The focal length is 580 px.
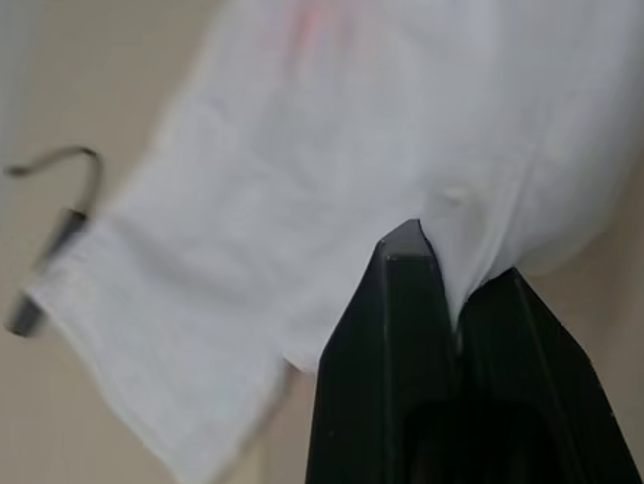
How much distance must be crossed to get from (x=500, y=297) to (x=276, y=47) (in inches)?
13.16

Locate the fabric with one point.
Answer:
(492,108)

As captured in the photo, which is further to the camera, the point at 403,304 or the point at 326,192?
the point at 326,192

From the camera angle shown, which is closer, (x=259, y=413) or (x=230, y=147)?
(x=259, y=413)

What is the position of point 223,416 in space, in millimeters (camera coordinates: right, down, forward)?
(-53, 95, 323)

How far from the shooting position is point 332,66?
324 mm

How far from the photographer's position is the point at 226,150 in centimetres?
37.6

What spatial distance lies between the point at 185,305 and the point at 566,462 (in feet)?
1.017

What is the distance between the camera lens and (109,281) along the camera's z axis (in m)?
0.412

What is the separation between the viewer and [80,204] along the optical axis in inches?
19.85

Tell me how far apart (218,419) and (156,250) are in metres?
0.123

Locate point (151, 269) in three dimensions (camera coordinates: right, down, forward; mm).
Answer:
(-110, 17, 384)

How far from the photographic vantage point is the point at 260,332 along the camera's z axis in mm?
298

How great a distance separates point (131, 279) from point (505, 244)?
35.5 centimetres

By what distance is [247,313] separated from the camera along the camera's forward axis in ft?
1.017

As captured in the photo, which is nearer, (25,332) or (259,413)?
(259,413)

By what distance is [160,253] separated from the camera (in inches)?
15.13

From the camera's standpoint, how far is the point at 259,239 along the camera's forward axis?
1.065ft
